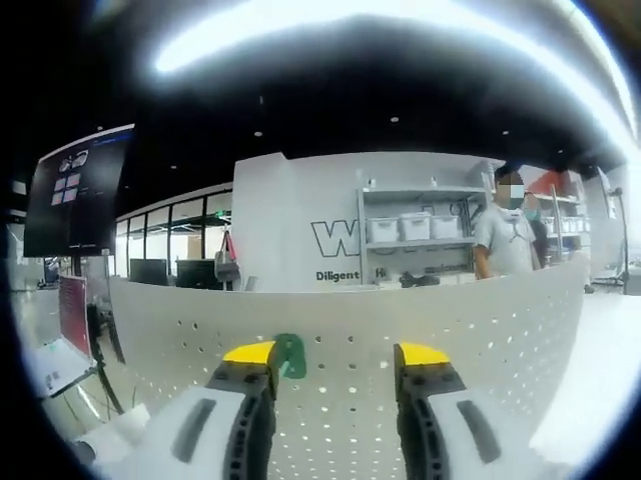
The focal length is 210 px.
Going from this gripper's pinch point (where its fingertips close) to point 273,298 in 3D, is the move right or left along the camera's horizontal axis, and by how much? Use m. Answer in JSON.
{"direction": "left", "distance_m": 0.058}

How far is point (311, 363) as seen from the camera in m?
0.155

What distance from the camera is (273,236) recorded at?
8.646ft

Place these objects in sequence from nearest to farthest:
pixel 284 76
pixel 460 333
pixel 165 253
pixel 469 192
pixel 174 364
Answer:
pixel 460 333, pixel 174 364, pixel 284 76, pixel 469 192, pixel 165 253

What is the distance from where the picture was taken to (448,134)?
7.374ft

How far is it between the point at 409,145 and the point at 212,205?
3471 mm

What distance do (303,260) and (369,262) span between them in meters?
0.834

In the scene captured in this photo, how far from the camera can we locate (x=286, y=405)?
15.6 cm

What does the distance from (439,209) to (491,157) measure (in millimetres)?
1520

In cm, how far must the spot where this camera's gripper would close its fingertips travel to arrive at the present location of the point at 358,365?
4.9

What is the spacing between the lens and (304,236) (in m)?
2.692

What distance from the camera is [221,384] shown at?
0.212 feet

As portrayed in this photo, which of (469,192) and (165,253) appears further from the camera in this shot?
(165,253)

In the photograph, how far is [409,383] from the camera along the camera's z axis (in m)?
0.067

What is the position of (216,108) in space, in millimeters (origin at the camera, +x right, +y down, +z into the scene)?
(-1256, -1482, 1673)

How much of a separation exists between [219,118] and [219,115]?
0.171 ft

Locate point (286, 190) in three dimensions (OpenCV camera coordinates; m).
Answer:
(-0.616, -0.735, 2.714)

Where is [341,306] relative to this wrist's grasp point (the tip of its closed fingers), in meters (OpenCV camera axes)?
(-0.005, -0.010, 0.027)

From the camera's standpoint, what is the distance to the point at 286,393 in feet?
0.512

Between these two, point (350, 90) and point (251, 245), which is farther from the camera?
point (251, 245)

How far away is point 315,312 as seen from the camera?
0.513ft

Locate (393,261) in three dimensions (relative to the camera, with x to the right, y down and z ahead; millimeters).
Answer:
(677, 180, 2336)

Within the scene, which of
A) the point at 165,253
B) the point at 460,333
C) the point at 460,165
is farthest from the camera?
the point at 165,253

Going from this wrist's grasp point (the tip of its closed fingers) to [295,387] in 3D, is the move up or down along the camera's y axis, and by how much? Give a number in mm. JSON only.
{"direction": "down", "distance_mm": 71}

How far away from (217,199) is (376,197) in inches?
113.81

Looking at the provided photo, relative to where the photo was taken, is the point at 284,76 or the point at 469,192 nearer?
the point at 284,76

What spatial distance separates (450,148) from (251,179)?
2891mm
